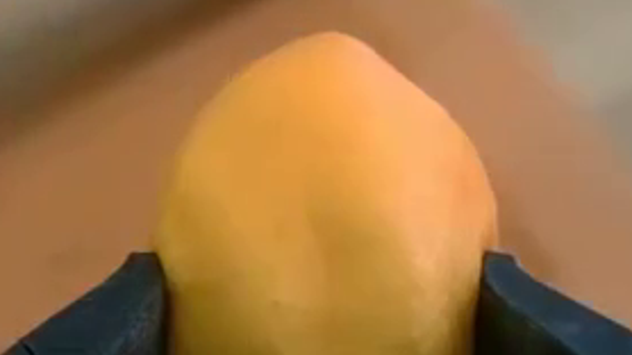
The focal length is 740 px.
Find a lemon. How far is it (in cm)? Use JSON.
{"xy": [326, 290], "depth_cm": 9.2}
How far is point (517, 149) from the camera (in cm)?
24.5
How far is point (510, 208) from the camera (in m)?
0.238
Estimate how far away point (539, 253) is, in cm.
23.2
